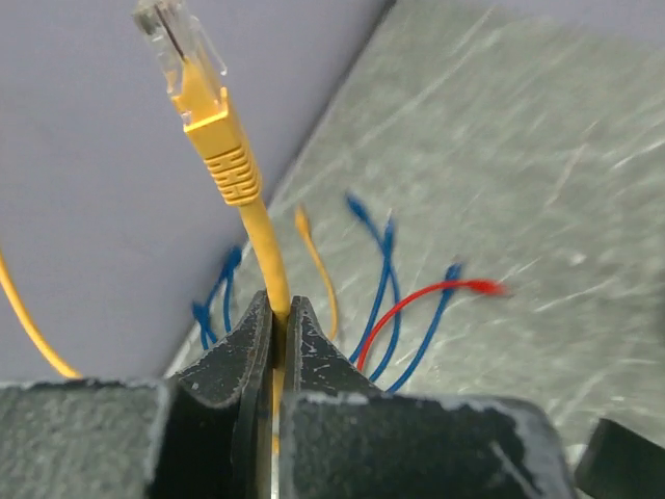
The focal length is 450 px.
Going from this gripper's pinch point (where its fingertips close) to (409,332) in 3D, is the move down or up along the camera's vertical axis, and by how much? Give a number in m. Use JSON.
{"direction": "down", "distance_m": 0.067}

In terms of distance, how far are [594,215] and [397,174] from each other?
0.688 feet

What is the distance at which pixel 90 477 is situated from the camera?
29 millimetres

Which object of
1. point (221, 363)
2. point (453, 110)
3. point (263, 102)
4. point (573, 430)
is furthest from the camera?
point (453, 110)

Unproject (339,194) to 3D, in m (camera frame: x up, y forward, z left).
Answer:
(0.064, 0.531, -0.007)

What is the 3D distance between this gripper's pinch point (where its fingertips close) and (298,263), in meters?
0.365

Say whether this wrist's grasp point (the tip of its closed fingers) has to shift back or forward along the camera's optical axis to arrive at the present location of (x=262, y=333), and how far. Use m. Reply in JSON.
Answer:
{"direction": "back", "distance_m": 0.045}

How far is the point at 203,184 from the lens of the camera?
1.468 ft

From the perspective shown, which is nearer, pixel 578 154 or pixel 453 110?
pixel 578 154

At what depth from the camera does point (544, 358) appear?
443mm

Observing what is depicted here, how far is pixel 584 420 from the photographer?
1.384 ft

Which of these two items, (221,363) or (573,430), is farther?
(573,430)

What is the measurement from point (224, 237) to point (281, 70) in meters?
0.197

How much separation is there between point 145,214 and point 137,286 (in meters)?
0.077

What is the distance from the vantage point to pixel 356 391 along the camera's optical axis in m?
0.076

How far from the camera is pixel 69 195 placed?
12.33 inches

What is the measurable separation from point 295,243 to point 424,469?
49.3cm

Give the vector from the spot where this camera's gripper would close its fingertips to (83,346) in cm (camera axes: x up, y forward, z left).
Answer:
(-7.0, 24.5, 21.2)

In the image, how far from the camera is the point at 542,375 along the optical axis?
1.440ft

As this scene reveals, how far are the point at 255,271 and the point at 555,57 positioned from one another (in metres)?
0.435

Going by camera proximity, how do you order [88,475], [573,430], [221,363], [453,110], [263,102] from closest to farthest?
[88,475], [221,363], [573,430], [263,102], [453,110]

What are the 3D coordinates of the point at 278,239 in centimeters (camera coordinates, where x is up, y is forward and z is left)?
(1.1, 52.6, 6.4)

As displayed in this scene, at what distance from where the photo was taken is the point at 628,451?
0.386 m

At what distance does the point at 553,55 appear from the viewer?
0.545 m

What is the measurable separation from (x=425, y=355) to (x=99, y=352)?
32.2cm

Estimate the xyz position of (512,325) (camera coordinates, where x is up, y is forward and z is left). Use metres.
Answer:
(-0.076, 0.457, -0.179)

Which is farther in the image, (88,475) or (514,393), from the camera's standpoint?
(514,393)
